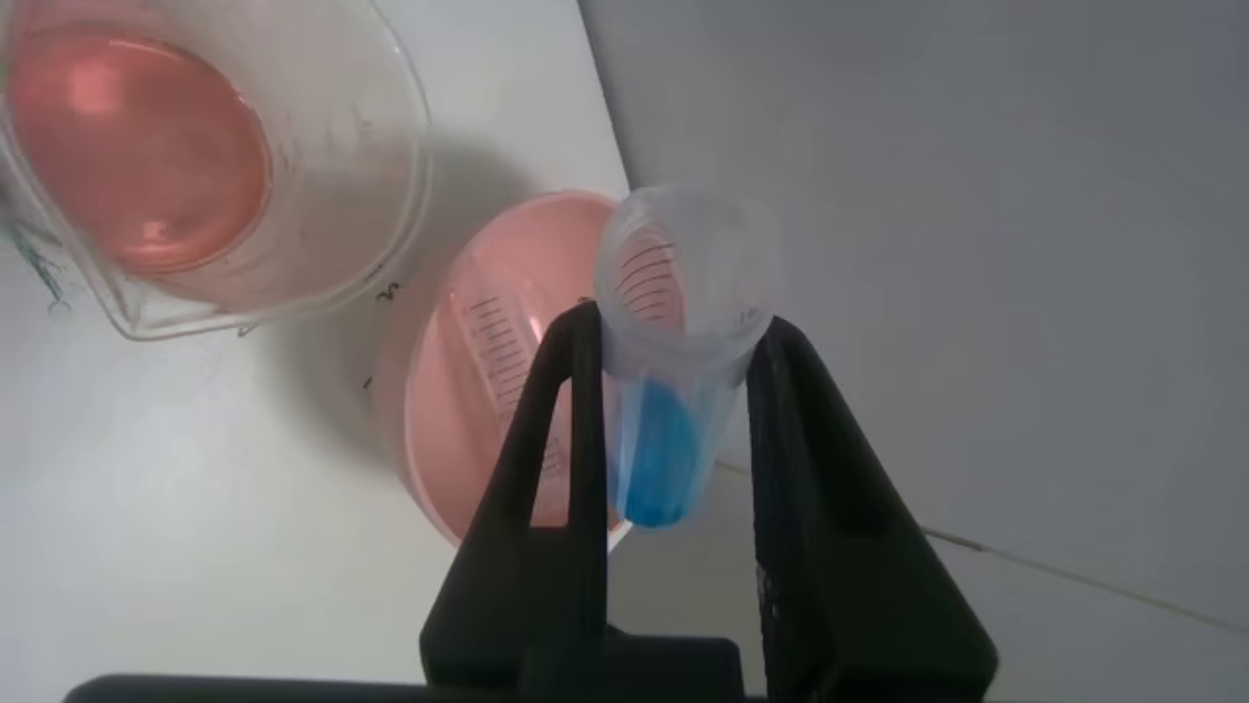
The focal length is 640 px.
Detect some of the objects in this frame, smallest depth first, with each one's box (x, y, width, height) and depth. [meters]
1. clear glass beaker: [0, 0, 431, 338]; 0.206 m
2. pink plastic cup: [371, 191, 244, 354]; 0.281 m

